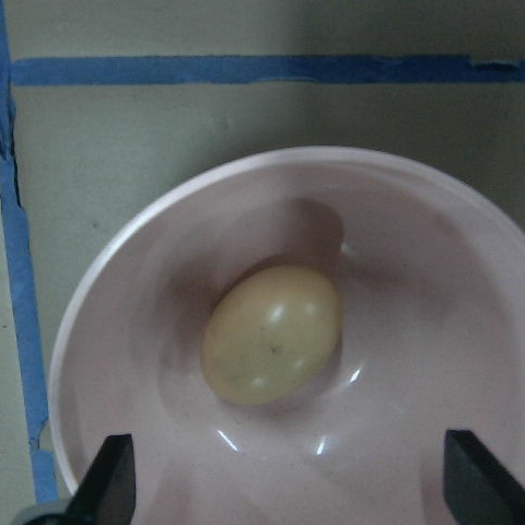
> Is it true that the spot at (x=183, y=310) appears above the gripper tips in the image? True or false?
true
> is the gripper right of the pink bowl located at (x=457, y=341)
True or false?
false
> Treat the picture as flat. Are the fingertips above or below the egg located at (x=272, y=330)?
below
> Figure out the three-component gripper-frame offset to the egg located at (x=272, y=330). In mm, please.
left 3 millimeters; up 33 millimeters; forward 18 millimeters
